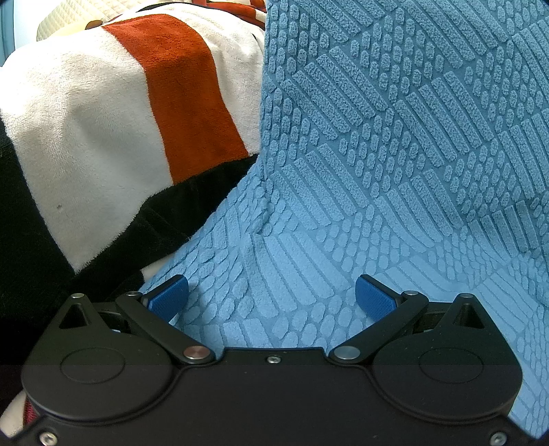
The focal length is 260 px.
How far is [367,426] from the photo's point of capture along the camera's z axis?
1.35 inches

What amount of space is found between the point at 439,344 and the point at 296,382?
0.040 m

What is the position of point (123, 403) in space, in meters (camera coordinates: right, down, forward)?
(-0.031, 0.040, 0.037)

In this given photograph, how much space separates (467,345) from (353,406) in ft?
0.130

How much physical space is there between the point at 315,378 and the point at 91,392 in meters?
0.051

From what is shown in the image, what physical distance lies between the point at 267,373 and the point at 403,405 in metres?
0.031

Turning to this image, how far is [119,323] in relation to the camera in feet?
0.257

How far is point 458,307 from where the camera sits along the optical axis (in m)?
0.069

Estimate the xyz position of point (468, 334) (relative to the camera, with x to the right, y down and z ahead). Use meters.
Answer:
(0.058, 0.035, 0.054)

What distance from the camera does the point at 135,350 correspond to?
0.055 meters

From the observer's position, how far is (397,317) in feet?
0.239

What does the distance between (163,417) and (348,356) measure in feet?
0.146

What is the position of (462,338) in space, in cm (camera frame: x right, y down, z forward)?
(5.5, 3.5, 5.3)

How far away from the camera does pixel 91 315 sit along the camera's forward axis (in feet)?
0.214

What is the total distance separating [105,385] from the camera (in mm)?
40

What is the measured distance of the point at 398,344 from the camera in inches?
2.22

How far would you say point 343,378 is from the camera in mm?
47
